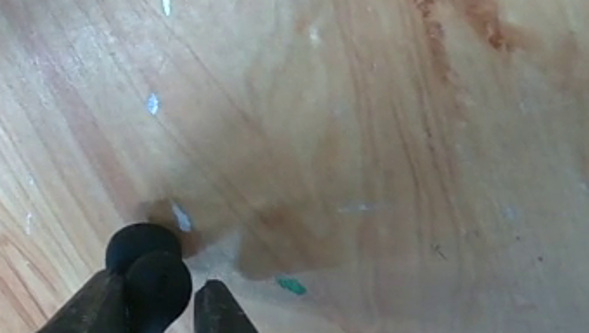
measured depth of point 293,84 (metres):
0.117
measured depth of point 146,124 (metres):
0.136
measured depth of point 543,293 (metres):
0.121
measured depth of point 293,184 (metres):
0.129
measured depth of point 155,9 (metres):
0.120
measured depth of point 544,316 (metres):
0.123
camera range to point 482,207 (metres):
0.116
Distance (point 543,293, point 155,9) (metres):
0.076
